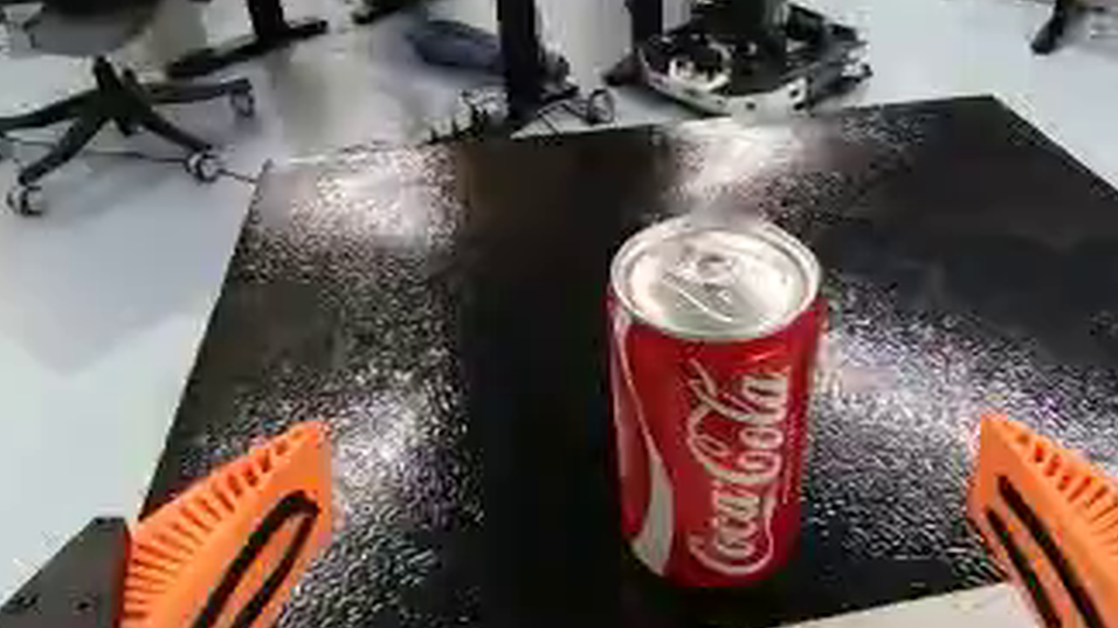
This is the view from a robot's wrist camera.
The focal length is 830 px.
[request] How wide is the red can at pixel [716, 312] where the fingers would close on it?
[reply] approximately 51 millimetres
